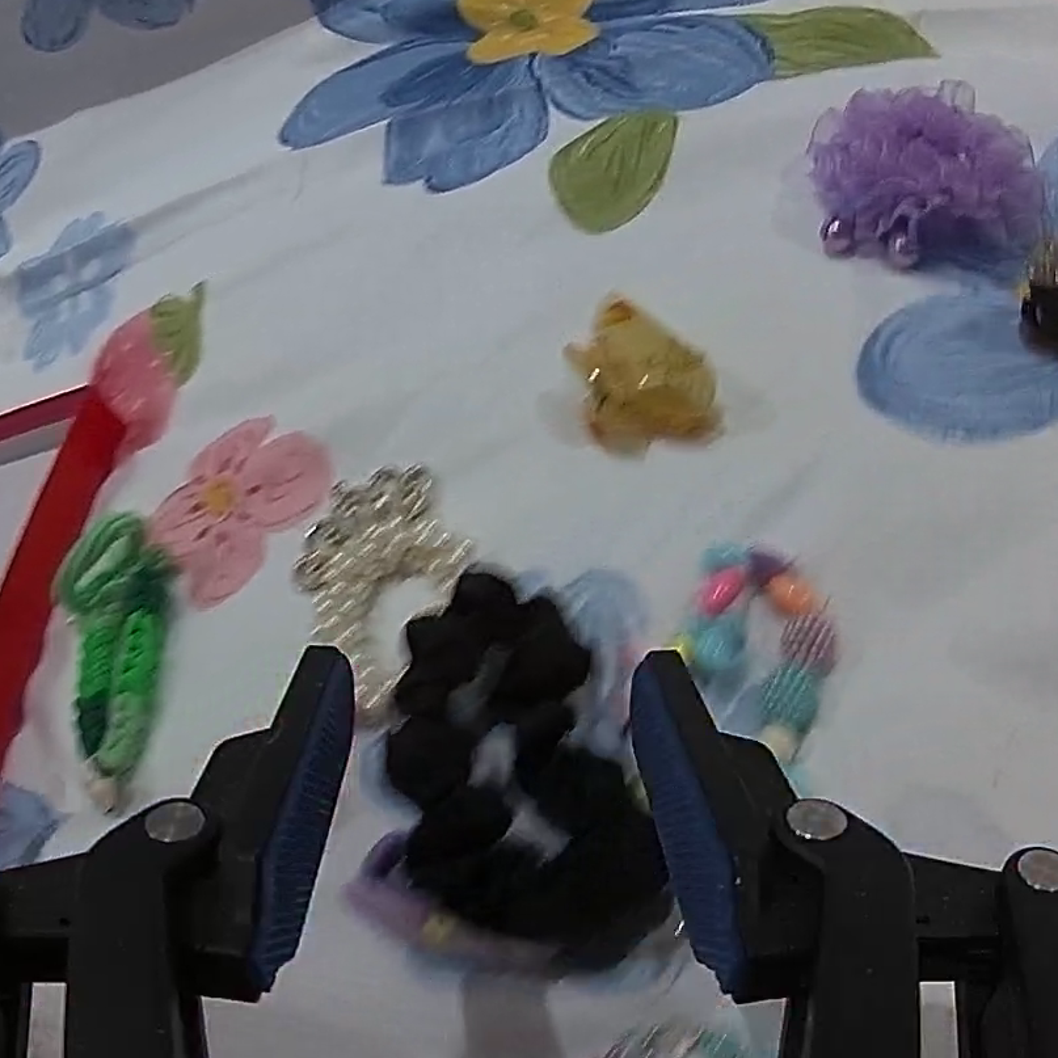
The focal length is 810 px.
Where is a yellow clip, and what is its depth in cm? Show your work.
Pixel: (643, 375)
Edges: (620, 297), (662, 442)
Size in the image = sqrt((662 - 620)^2 + (442 - 297)^2) = 151 px
True size ≈ 4.2 cm
Depth = focal length * true size / size in the image = 810 * 4.2 / 151 = 22.5 cm
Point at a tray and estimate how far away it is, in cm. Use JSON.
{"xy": [33, 572], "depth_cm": 28.8}
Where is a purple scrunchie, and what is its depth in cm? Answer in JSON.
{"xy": [924, 178], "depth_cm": 20.9}
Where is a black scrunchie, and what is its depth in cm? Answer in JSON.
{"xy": [505, 703], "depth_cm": 16.8}
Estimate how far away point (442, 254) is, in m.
0.305
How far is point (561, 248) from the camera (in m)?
0.282
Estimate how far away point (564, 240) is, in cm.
28.3
